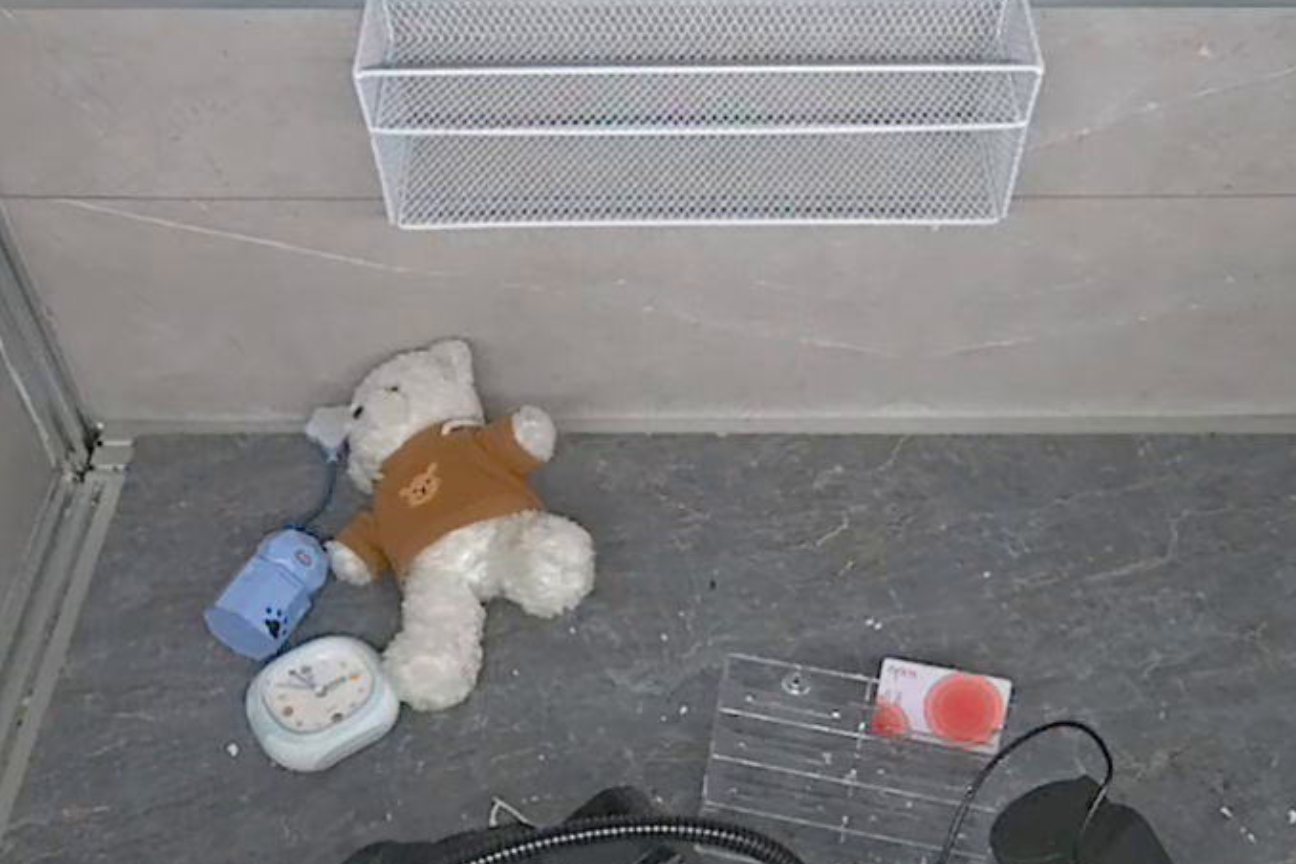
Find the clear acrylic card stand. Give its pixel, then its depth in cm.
(796, 734), 96.9 cm
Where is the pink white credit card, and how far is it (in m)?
(912, 700), 0.944 m
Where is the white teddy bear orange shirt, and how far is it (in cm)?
(446, 518), 106.7 cm
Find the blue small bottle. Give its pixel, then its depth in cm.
(260, 608), 104.6 cm
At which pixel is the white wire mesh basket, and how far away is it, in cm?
(547, 115), 90.1 cm
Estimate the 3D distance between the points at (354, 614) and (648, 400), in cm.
33.1
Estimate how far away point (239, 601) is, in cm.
105.1
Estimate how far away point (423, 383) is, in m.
1.133
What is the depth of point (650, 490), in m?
1.193
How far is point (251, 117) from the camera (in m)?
1.028
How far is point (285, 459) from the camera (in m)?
1.212
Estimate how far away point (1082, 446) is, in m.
1.221
